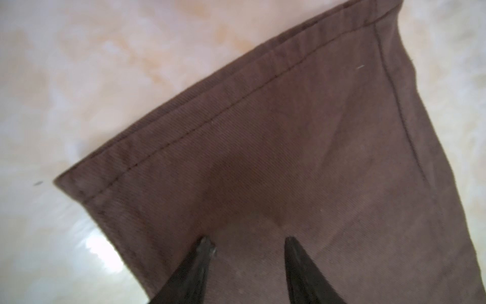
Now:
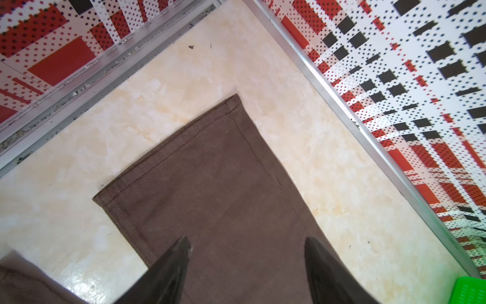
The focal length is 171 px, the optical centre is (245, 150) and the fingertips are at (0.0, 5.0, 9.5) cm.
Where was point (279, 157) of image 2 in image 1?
[442, 142]
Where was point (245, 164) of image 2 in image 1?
[383, 145]
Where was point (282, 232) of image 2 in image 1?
[423, 287]
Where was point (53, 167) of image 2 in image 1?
out of view
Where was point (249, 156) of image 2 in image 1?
[393, 129]
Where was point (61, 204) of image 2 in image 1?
out of view
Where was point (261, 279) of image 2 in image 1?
out of view
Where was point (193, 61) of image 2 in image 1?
out of view
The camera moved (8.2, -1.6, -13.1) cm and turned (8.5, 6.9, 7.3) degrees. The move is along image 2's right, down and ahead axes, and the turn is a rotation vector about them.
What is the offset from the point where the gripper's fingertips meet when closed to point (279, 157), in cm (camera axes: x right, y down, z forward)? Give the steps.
In image 1: (442, 142)
Lens distortion: small
Corrected for the turn = (442, 142) rotated by (-8.5, -6.9, -7.3) degrees = (398, 146)
Parallax in x = 398 − 279 = 119 px
Pixels from centre = 398 − 245 = 153 px
Depth = (focal length × move right − pixels from centre × move ahead) / parallax = (171 × 8.2 − 153 × (-13.1)) / 119 = (1402.2 − (-2004.3)) / 119 = 3406.5 / 119 = 28.6 cm
Right of the camera = (x − centre x) × depth / focal length = (279 − 245) × 28.6 / 171 = 5.7 cm
Down from the camera = (y − centre y) × depth / focal length = (157 − 150) × 28.6 / 171 = 1.2 cm
From the fingertips = (right, down, depth) − fingertips = (5.7, 1.2, 28.6) − (0.0, 5.0, 9.5) = (5.7, -3.8, 19.1) cm
Between the fingers? no
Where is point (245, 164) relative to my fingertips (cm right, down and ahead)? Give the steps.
In image 1: (383, 145)
Lens distortion: small
Corrected for the turn = (383, 145) rotated by (-8.5, -6.9, -7.3) degrees = (352, 155)
Parallax in x = 352 − 245 = 107 px
Pixels from centre = 352 − 245 = 107 px
Depth = (focal length × move right − pixels from centre × move ahead) / parallax = (171 × 8.2 − 107 × (-13.1)) / 107 = (1402.2 − (-1401.7)) / 107 = 2803.9 / 107 = 26.2 cm
Right of the camera ≈ 0.1 cm
Down from the camera ≈ 2.0 cm
From the fingertips = (right, down, depth) − fingertips = (0.1, 2.0, 26.2) − (0.0, 5.0, 9.5) = (0.1, -3.0, 16.7) cm
Between the fingers? no
